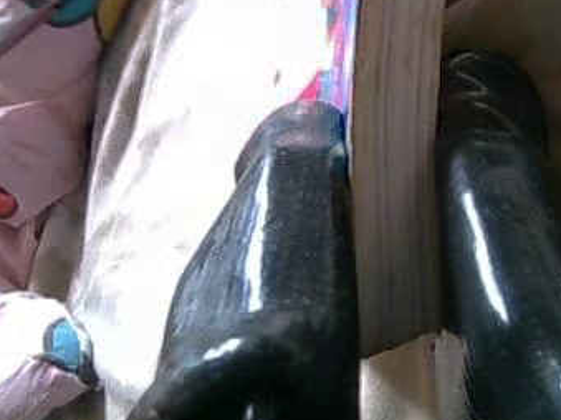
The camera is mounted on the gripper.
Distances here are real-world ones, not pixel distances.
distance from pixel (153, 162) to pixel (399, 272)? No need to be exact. 25 cm
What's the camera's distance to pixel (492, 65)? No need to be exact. 8 cm
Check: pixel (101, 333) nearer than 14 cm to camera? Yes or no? No
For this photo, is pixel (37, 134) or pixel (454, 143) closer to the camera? Pixel (454, 143)
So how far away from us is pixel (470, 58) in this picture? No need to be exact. 8 cm
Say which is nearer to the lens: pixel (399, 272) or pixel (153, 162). Pixel (399, 272)
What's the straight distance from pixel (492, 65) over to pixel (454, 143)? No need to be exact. 2 cm
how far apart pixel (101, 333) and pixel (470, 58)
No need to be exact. 27 cm
